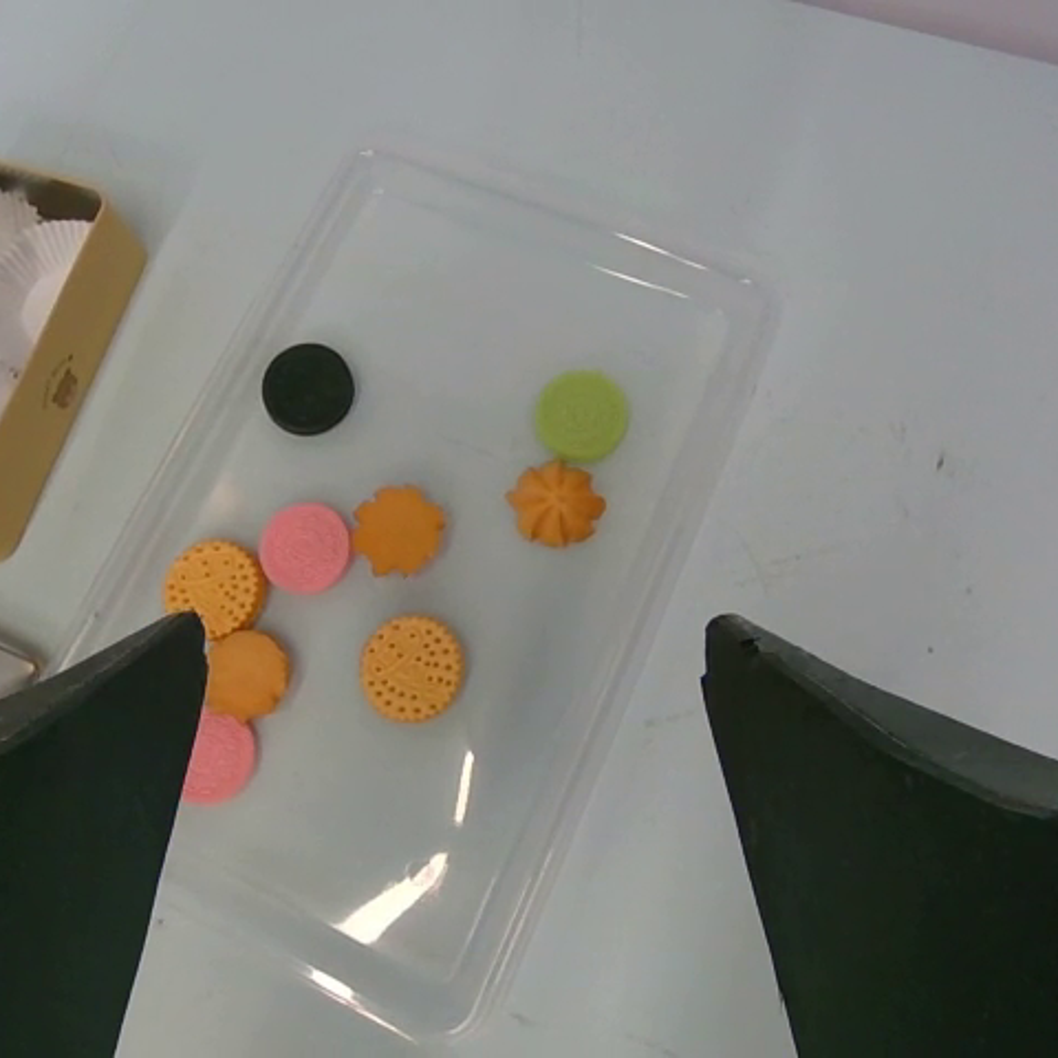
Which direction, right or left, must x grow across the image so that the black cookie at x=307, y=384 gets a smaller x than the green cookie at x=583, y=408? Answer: right
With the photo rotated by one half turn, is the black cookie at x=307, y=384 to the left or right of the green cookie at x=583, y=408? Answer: right
